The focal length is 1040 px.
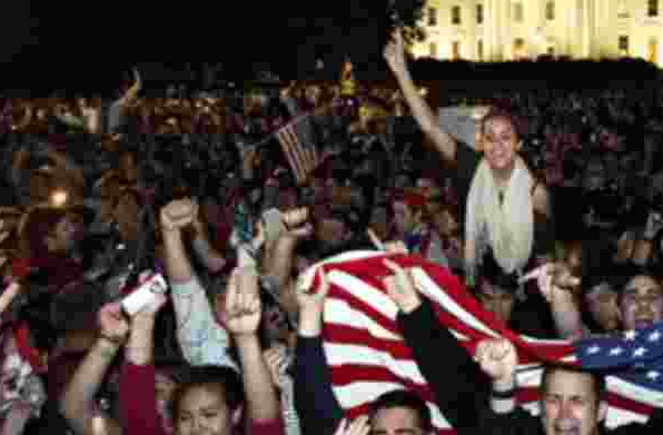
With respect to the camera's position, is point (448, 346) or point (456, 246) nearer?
point (448, 346)

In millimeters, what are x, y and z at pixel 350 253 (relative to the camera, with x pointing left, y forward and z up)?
(-94, 4975, -171)

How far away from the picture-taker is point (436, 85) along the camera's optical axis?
5240cm

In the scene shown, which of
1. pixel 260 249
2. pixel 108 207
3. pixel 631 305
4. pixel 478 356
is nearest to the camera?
pixel 478 356

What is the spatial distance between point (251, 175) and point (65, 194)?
4.16 m

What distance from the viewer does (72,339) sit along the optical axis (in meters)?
4.98

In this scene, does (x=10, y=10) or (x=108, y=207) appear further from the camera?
(x=10, y=10)

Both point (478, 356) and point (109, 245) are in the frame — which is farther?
point (109, 245)

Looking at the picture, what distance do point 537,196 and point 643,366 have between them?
2239 mm

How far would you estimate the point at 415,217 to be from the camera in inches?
362

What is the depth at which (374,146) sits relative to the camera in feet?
56.1

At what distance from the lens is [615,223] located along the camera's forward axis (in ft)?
32.2

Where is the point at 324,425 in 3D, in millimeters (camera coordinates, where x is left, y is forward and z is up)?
(31, 4398, -891)

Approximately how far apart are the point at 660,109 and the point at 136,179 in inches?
763

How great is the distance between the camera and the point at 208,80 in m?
40.5

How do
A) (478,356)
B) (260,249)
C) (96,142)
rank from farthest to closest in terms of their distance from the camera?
(96,142) > (260,249) > (478,356)

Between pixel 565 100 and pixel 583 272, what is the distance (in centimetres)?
2832

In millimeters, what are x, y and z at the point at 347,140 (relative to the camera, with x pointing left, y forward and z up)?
(-299, 19048, 1399)

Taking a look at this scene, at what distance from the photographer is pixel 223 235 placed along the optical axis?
873 cm

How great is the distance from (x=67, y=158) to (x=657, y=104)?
22.0 metres

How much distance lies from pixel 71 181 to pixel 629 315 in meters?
6.44

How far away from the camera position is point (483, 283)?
6.35 meters

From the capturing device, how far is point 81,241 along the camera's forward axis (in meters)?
7.48
